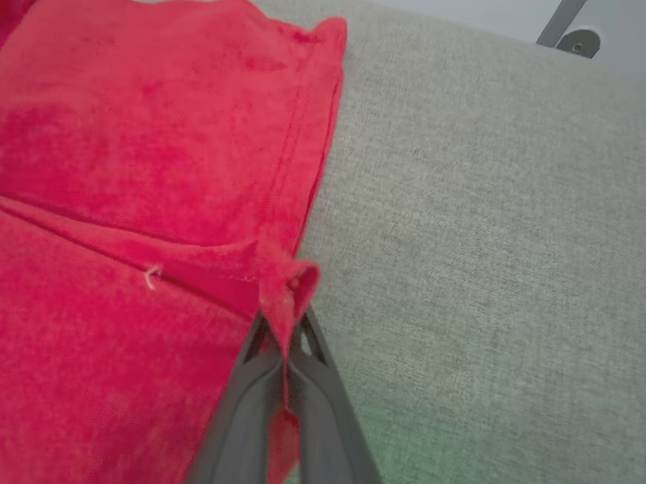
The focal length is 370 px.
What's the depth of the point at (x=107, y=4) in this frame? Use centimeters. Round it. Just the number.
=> 18
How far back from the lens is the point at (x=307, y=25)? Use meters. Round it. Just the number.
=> 0.22
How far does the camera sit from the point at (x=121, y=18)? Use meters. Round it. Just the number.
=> 0.17
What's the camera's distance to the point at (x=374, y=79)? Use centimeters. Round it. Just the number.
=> 20
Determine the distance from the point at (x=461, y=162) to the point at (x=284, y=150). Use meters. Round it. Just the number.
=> 0.09
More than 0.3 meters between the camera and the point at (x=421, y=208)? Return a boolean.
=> False
